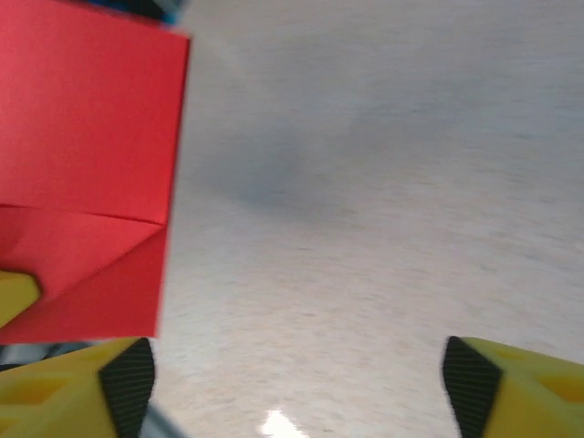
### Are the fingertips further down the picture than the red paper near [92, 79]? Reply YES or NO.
YES

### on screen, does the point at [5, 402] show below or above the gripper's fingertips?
below

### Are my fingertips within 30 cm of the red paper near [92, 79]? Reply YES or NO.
YES

